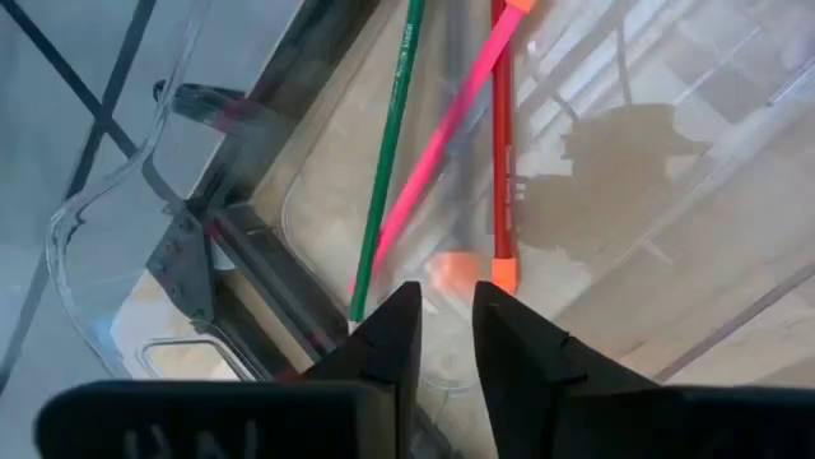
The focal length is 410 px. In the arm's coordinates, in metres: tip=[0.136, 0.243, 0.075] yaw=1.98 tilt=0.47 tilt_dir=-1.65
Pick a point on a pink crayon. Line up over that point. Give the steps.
Pink crayon: at (446, 134)
Going straight down, the gripper lands at: (508, 255)
Error right in the image ~ -0.028 m
Error up in the image ~ 0.053 m
Image right, in the arm's axes = (cos(yaw), sin(yaw)) = (cos(1.98), sin(1.98)) = (-0.398, 0.917)
Image up, in the arm's axes = (-sin(yaw), cos(yaw)) = (-0.917, -0.398)
Move = error right * image right + error up * image up = -0.028 * (-0.398, 0.917) + 0.053 * (-0.917, -0.398) = (-0.037, -0.047) m
Target = tip + move = (0.136, 0.243) + (-0.037, -0.047) = (0.099, 0.196) m
Distance to move = sqrt((-0.037)**2 + (-0.047)**2) = 0.060 m
Already lined up (within 0.02 m)? 0.060 >= 0.02, so no
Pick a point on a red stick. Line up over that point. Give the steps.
Red stick: at (502, 140)
Going straight down, the gripper lands at: (508, 255)
Error right in the image ~ -0.004 m
Error up in the image ~ 0.050 m
Image right, in the arm's axes = (cos(yaw), sin(yaw)) = (cos(1.98), sin(1.98)) = (-0.398, 0.917)
Image up, in the arm's axes = (-sin(yaw), cos(yaw)) = (-0.917, -0.398)
Move = error right * image right + error up * image up = -0.004 * (-0.398, 0.917) + 0.050 * (-0.917, -0.398) = (-0.044, -0.024) m
Target = tip + move = (0.136, 0.243) + (-0.044, -0.024) = (0.092, 0.219) m
Distance to move = sqrt((-0.044)**2 + (-0.024)**2) = 0.050 m
Already lined up (within 0.02 m)? 0.050 >= 0.02, so no
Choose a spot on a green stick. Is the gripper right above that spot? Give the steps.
Green stick: at (389, 140)
Going straight down, the gripper lands at: (508, 255)
Error right in the image ~ -0.056 m
Error up in the image ~ 0.052 m
Image right, in the arm's axes = (cos(yaw), sin(yaw)) = (cos(1.98), sin(1.98)) = (-0.398, 0.917)
Image up, in the arm's axes = (-sin(yaw), cos(yaw)) = (-0.917, -0.398)
Move = error right * image right + error up * image up = -0.056 * (-0.398, 0.917) + 0.052 * (-0.917, -0.398) = (-0.025, -0.072) m
Target = tip + move = (0.136, 0.243) + (-0.025, -0.072) = (0.111, 0.171) m
Distance to move = sqrt((-0.025)**2 + (-0.072)**2) = 0.076 m
Lined up (within 0.02 m)? 0.076 >= 0.02, so no
